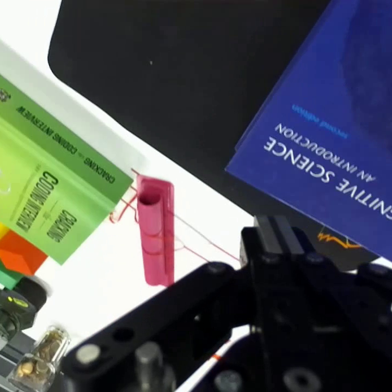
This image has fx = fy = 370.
Say how far the black mat at column 181, row 71 is from the thick green book at column 7, row 141.
A) 0.191 meters
B) 0.062 meters
C) 0.108 meters
A
Jaw opening for the pink holder at column 156, row 234?
A) 0.020 meters
B) 0.041 meters
B
In this picture, how far from the camera is the blue Cognitive Science book at column 371, row 135?
A) 0.249 meters
B) 0.517 meters
A
What distance separates the pink holder at column 156, row 234 from the camera?
A) 0.424 meters
B) 0.781 meters
A
